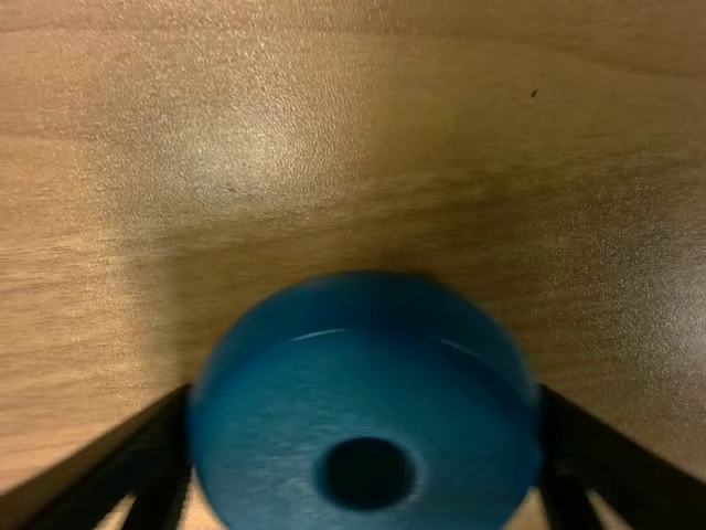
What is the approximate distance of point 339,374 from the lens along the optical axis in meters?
0.07

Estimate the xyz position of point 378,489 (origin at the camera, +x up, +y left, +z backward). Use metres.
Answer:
(-0.039, -0.004, -0.074)

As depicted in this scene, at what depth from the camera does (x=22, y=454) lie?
9.9 centimetres

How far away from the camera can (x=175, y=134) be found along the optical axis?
71mm

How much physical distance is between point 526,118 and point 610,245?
0.096 ft

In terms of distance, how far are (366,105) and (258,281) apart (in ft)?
0.12

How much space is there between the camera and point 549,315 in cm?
8.5

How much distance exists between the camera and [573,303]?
8.4cm

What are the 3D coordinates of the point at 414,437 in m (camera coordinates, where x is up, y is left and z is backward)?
(-0.028, -0.009, -0.069)

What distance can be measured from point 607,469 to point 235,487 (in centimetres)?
5.9

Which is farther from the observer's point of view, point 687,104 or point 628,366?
point 628,366

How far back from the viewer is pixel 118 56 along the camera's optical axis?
0.217 ft

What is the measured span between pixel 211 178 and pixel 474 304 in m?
0.05

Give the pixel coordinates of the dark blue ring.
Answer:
[363, 385]

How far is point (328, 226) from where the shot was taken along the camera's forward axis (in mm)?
77

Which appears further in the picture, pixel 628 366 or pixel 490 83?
pixel 628 366

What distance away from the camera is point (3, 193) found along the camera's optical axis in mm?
74
